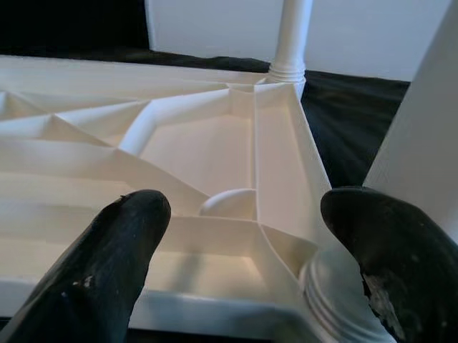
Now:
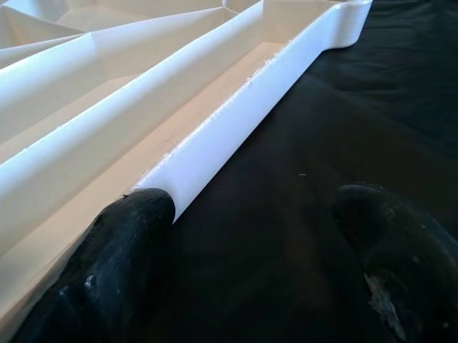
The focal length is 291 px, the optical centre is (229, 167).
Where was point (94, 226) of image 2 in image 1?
on the gripper
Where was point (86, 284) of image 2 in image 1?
on the gripper
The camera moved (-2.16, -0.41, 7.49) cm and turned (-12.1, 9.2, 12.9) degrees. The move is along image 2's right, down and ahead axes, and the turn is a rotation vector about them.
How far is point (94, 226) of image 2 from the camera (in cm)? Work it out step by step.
Same point in image 1: it moves with the camera, so can't triangulate
Estimated depth ≈ 6.7 cm
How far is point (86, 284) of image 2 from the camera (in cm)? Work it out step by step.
Same point in image 1: it moves with the camera, so can't triangulate
Estimated depth ≈ 5.5 cm
